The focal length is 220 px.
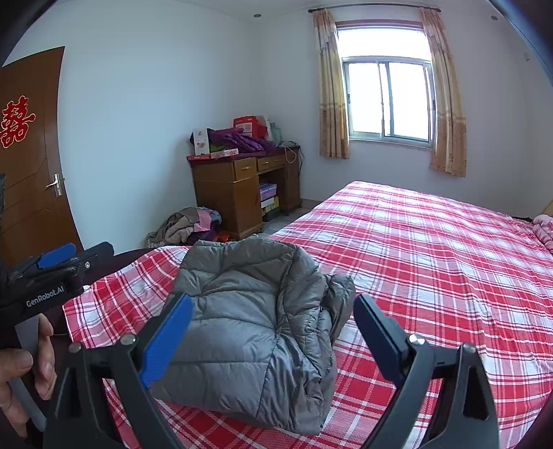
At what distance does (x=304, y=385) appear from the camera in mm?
174

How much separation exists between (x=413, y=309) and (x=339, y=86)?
222.3 centimetres

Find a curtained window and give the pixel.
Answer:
(389, 100)

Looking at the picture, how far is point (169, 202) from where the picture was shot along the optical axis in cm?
175.7

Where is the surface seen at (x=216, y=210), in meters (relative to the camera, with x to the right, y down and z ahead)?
(-0.518, -0.120, 1.801)

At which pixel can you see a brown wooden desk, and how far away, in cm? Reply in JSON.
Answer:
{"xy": [242, 194], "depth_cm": 175.2}

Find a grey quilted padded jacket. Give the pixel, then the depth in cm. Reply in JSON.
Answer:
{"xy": [256, 323], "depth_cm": 25.2}

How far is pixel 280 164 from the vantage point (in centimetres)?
214.5

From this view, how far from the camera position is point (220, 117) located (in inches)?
80.11

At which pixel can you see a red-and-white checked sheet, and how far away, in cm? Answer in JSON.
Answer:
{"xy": [434, 277], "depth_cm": 39.0}

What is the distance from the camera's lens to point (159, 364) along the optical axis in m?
0.063

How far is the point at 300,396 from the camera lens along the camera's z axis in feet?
0.542

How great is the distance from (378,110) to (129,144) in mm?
2353

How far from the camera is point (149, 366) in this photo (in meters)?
0.056

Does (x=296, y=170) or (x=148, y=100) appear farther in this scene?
(x=296, y=170)

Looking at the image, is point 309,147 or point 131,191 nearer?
point 131,191

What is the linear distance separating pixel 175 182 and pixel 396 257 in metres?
1.837

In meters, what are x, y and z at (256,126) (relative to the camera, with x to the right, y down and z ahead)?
(-0.216, -1.076, 2.171)

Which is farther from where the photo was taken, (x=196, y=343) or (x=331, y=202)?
(x=331, y=202)

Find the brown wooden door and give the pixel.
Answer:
(30, 166)

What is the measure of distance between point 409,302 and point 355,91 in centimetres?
231.1

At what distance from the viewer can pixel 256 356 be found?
19.8 centimetres
